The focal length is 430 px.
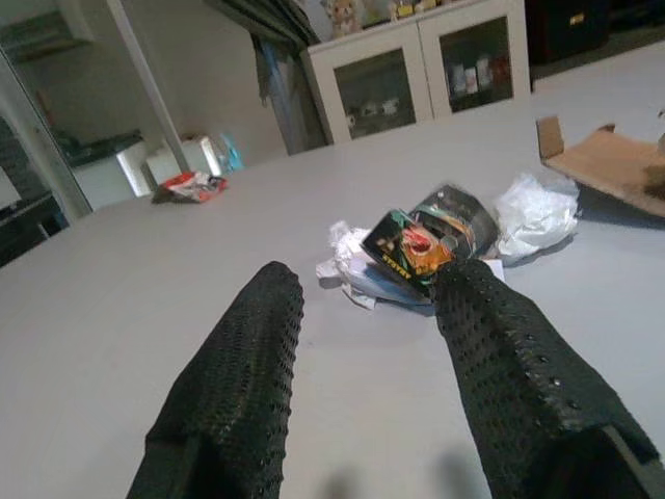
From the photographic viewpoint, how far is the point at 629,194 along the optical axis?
256 mm

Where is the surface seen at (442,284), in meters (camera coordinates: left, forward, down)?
(-0.025, 0.099, 0.008)

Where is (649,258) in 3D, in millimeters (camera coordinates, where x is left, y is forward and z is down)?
(-171, 229, 4)

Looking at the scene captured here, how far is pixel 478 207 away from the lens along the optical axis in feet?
0.922

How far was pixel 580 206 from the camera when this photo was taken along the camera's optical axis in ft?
0.977

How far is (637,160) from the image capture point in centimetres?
31.7

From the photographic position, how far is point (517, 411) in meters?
0.064

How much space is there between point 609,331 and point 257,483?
188mm

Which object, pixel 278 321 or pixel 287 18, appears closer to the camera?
pixel 278 321

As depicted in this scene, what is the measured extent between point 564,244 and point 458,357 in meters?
0.212

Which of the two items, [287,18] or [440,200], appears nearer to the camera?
[440,200]

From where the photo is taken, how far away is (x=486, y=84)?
1392 mm

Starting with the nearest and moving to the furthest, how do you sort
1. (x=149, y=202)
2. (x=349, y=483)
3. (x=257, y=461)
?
(x=257, y=461) → (x=349, y=483) → (x=149, y=202)

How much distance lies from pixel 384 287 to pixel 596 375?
191mm

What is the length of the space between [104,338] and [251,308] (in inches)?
11.81

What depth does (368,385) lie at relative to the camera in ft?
0.673

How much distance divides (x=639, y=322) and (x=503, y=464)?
166 mm

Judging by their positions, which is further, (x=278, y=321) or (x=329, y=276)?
(x=329, y=276)

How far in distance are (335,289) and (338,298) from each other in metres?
0.013

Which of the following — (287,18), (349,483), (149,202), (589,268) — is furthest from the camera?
(287,18)

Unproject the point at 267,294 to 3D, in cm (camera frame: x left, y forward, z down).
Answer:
(1.3, 8.2, 0.9)

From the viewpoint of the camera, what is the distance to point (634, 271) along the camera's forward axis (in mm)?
224

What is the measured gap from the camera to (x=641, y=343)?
181 millimetres
